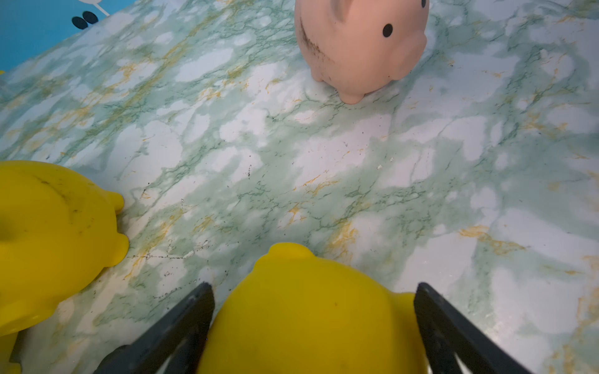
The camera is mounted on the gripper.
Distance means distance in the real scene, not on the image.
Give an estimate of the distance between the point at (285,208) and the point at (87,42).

433mm

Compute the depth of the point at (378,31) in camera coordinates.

147mm

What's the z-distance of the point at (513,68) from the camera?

198mm

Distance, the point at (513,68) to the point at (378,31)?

154mm

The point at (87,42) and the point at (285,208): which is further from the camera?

the point at (87,42)

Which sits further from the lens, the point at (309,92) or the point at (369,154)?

the point at (309,92)

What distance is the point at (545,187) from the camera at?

159mm

